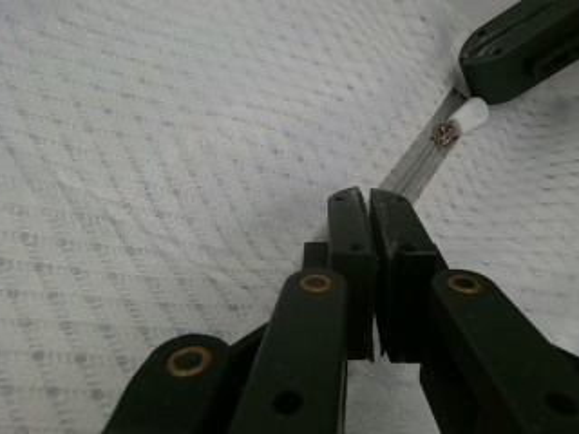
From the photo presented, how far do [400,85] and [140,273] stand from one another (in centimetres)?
10.6

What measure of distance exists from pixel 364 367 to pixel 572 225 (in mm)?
90

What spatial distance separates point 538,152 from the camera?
140 millimetres

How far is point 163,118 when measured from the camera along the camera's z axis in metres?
0.111

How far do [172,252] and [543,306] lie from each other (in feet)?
0.366

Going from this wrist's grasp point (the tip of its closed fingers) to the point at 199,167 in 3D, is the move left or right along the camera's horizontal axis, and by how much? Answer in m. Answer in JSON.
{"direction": "left", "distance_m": 0.044}

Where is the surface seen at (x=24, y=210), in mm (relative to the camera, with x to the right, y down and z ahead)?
(-60, -1, 94)

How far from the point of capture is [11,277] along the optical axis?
0.293 ft

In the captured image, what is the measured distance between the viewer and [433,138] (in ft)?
0.443

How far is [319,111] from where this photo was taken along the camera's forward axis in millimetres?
125

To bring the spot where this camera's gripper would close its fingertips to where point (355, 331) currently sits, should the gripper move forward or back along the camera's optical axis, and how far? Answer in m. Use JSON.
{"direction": "back", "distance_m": 0.035}

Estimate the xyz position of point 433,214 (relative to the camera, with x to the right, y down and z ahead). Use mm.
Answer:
(45, -1, 120)

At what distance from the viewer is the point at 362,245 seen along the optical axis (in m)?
0.076

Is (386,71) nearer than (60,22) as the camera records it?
No

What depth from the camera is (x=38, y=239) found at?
0.093m

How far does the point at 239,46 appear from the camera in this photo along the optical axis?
0.412ft

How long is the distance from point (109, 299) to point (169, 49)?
7.2 centimetres

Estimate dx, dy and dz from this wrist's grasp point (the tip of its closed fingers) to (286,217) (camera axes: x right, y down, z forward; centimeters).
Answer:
(-2.1, -0.2, 0.0)

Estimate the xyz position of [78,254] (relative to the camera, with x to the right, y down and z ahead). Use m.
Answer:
(-0.048, 0.008, 0.094)

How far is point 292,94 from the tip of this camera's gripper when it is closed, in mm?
47

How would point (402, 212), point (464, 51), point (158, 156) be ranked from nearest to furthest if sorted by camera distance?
point (402, 212), point (158, 156), point (464, 51)

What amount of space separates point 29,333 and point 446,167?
0.125 meters

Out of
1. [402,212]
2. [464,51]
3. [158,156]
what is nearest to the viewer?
[402,212]

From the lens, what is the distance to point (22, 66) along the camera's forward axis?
0.105m
